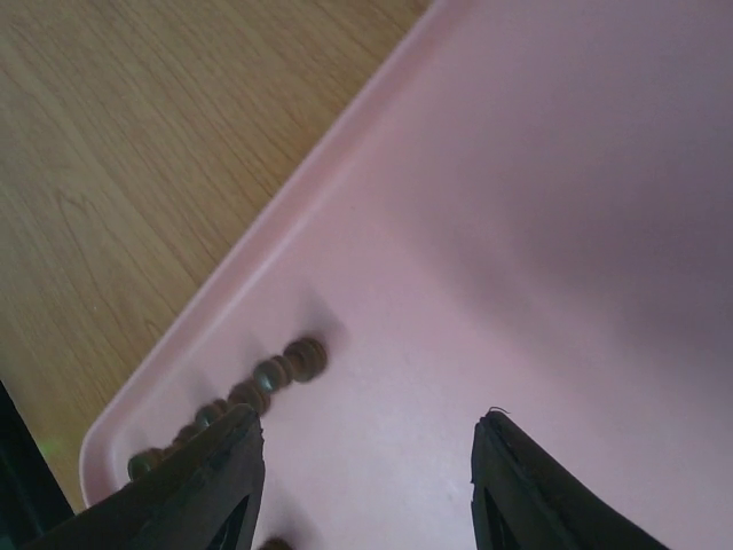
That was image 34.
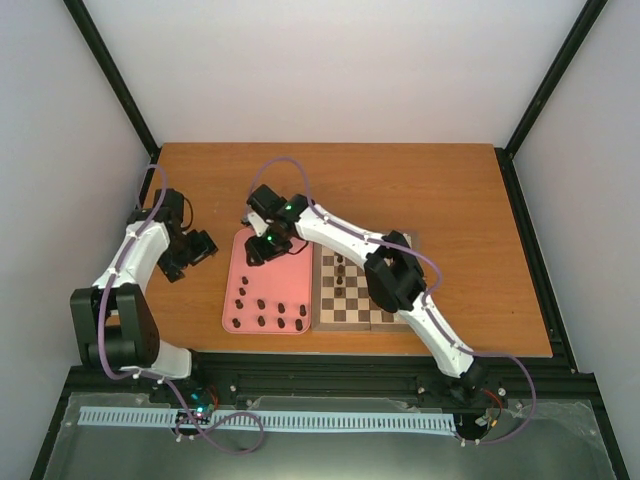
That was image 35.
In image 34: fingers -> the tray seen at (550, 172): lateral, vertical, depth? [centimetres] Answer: 4.9cm right, then 4.4cm up, then 5.4cm forward.
